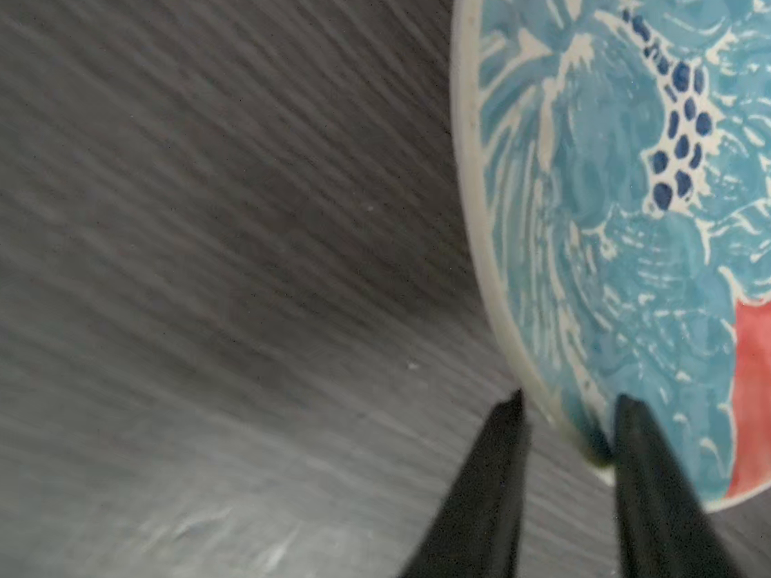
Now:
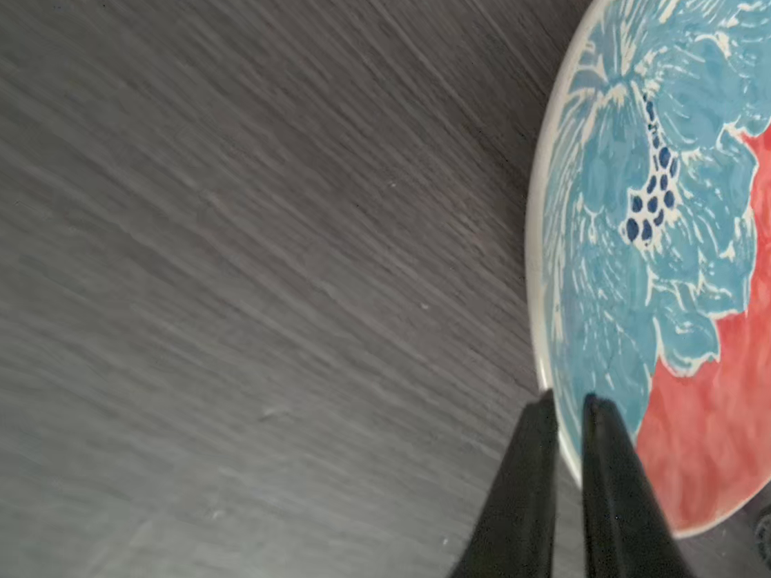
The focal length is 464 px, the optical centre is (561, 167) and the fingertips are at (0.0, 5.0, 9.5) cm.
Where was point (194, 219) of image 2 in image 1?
[57, 267]
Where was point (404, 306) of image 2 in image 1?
[385, 368]
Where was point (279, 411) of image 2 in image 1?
[199, 521]
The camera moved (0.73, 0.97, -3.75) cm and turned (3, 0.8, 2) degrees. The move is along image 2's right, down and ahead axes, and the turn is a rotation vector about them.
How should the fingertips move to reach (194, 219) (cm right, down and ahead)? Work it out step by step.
Match in image 1: (57, 267)
Lens distortion: small
Without the rotation = (57, 267) rotated by (-3, -0.8, -2) degrees = (40, 313)
Parallax in x = 40 - 194 = -154 px
Pixels from centre = 40 - 561 = -521 px
Depth = (focal length * move right - pixels from centre * move ahead) / parallax = (464 * 0.73 - (-521) * (-3.75)) / (-154) = (338.72 - 1953.75) / (-154) = -1615.03 / (-154) = 10.5 cm
Right of the camera = (x - centre x) * depth / focal length = (194 - 561) * 10.5 / 464 = -8.3 cm
Down from the camera = (y - centre y) * depth / focal length = (219 - 167) * 10.5 / 464 = 1.2 cm
From the fingertips = (right, down, depth) - fingertips = (-8.3, 1.2, 10.5) - (0.0, 5.0, 9.5) = (-8.3, -3.8, 1.0) cm
Would closing now pinch that exact spot? no
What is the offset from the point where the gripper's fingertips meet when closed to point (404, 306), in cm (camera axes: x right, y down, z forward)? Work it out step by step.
Match in image 1: (385, 368)
Lens distortion: small
Without the rotation = (385, 368) rotated by (-3, -0.8, -2) degrees = (381, 405)
Parallax in y = 405 - 306 = 99 px
Pixels from centre = 405 - 167 = 238 px
Depth = (focal length * move down - pixels from centre * move ahead) / parallax = (464 * 0.97 - 238 * (-3.75)) / 99 = (450.08 - (-892.5)) / 99 = 1342.58 / 99 = 13.6 cm
Right of the camera ≈ -4.6 cm
Down from the camera ≈ 3.8 cm
From the fingertips = (right, down, depth) - fingertips = (-4.6, 3.8, 13.6) - (0.0, 5.0, 9.5) = (-4.6, -1.2, 4.1) cm
Would closing now pinch that exact spot? no
